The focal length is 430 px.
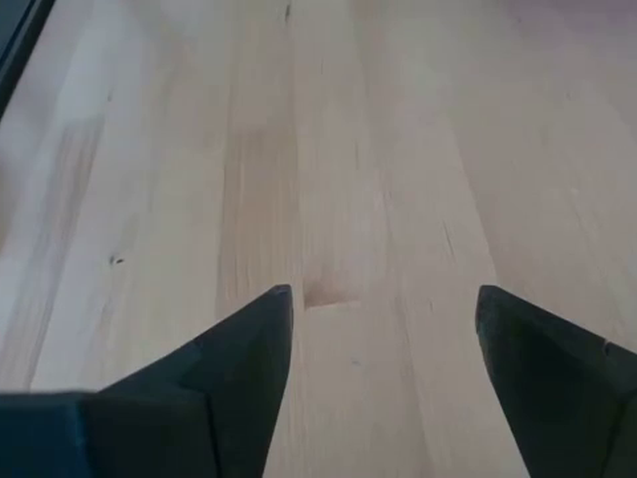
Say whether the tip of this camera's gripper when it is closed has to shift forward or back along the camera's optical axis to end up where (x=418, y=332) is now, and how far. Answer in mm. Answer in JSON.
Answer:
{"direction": "forward", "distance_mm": 86}

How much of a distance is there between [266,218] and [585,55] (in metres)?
0.224

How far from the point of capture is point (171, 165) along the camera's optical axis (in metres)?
0.282

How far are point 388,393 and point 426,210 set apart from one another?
9.6cm

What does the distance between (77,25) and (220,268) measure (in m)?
0.309

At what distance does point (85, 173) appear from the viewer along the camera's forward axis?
29.5 centimetres

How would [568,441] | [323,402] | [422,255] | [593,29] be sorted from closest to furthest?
1. [568,441]
2. [323,402]
3. [422,255]
4. [593,29]

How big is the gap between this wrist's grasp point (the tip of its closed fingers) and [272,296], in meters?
0.031

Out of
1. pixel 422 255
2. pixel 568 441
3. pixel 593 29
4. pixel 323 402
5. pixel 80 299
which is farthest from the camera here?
pixel 593 29

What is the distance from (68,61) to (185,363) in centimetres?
39.2

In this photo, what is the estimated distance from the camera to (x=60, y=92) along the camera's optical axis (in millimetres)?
350

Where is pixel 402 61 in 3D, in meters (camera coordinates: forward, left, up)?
(0.289, -0.057, 0.120)

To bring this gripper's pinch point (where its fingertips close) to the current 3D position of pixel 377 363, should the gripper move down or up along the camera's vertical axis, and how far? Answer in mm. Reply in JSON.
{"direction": "down", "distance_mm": 37}

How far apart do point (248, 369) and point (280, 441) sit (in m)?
0.128

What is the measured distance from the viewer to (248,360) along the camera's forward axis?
0.073 m

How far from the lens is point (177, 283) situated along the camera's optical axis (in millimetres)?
236

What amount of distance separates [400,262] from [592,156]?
12.1 cm

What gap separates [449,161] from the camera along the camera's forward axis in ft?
0.783

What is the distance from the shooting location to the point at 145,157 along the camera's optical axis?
0.957 ft

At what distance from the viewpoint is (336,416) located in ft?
0.603

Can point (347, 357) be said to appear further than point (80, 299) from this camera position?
No

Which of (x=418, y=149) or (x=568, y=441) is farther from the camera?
(x=418, y=149)

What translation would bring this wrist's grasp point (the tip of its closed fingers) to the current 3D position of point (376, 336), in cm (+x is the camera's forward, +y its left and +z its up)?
(8.9, -0.8, -2.6)

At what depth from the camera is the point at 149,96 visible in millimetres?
325

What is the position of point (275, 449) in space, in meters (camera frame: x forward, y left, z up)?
(0.183, 0.018, -0.088)

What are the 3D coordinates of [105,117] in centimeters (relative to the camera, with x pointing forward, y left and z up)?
(32.2, 15.3, 8.8)
